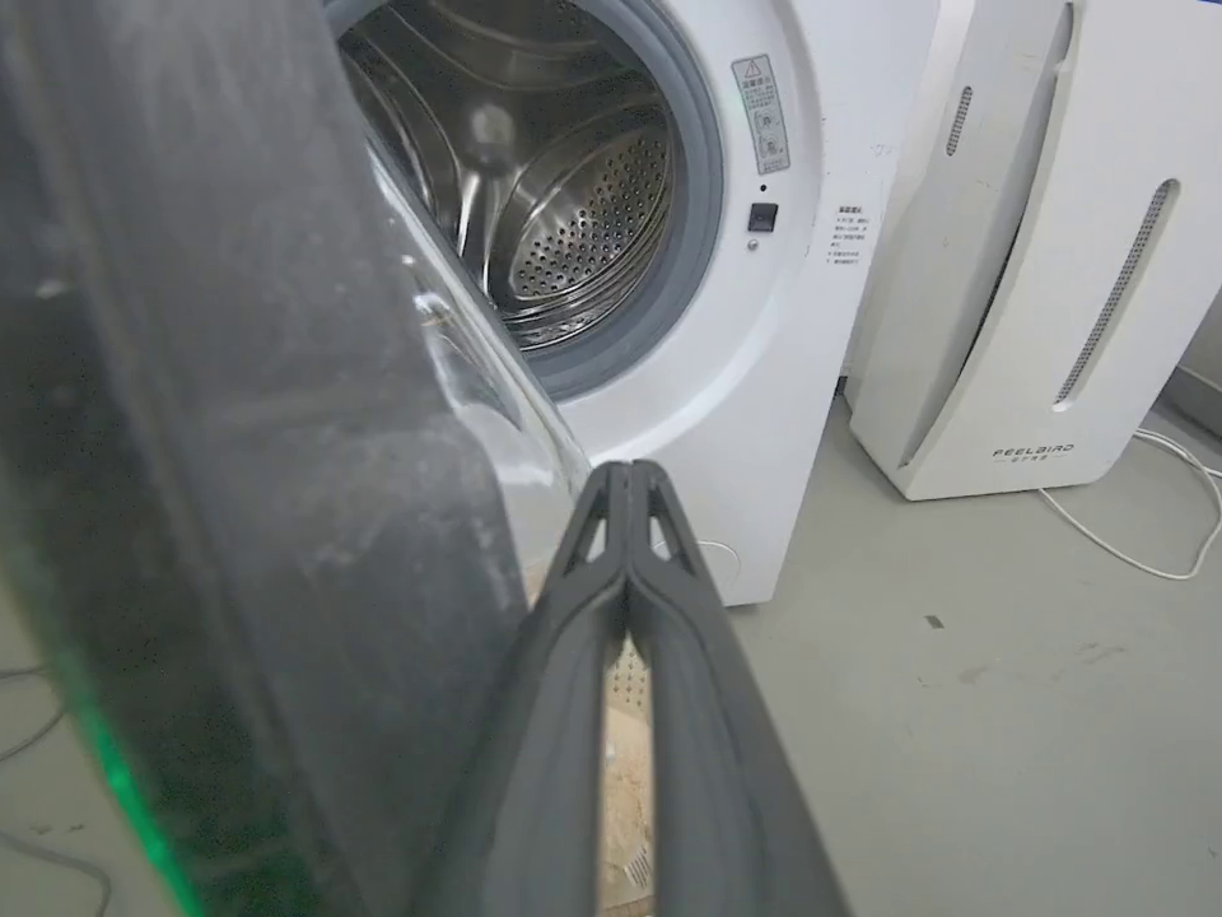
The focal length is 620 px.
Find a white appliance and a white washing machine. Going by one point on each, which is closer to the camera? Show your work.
White appliance: at (1113, 150), depth ~ 65.2 cm
White washing machine: at (705, 125), depth ~ 44.1 cm
Comparison: 44.1 < 65.2
Closer: white washing machine
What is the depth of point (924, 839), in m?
0.567
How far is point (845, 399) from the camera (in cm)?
122.1
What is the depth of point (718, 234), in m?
0.497
